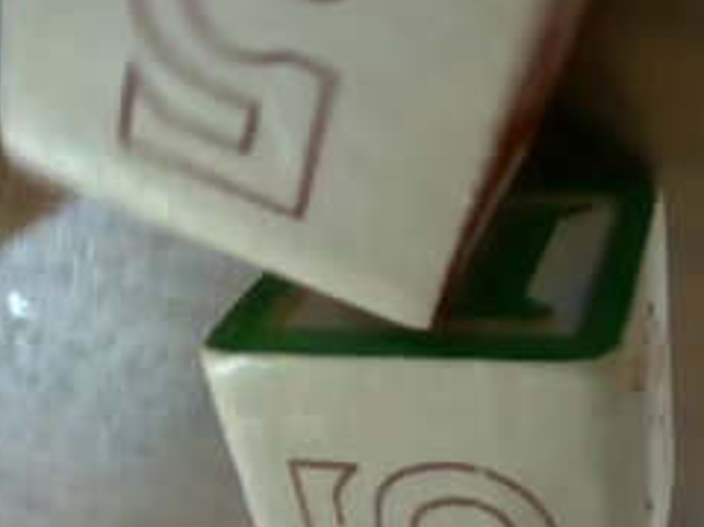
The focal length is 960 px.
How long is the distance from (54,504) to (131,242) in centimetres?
4.7

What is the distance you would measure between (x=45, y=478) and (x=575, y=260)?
8.7 cm

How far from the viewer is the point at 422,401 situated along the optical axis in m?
0.07

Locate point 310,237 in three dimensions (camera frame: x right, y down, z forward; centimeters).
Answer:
(-0.2, -0.2, 6.5)

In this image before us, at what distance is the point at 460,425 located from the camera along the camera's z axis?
0.217 feet

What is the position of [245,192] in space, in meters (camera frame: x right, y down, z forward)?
(-0.007, -0.005, 0.065)

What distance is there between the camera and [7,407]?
0.13m

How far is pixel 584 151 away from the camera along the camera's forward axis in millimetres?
82

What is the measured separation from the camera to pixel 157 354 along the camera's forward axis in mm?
113

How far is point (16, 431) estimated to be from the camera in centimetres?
12.9

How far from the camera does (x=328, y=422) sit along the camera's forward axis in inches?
2.79

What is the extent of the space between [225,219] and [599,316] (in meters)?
0.03

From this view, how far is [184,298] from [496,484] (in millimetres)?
51

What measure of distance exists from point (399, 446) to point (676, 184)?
0.112ft

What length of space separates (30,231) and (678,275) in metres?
0.07

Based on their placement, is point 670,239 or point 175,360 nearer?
point 670,239

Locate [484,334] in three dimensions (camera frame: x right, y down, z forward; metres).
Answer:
(0.009, 0.005, 0.066)

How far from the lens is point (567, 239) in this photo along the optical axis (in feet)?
0.24

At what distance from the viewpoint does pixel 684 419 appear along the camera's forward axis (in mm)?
91
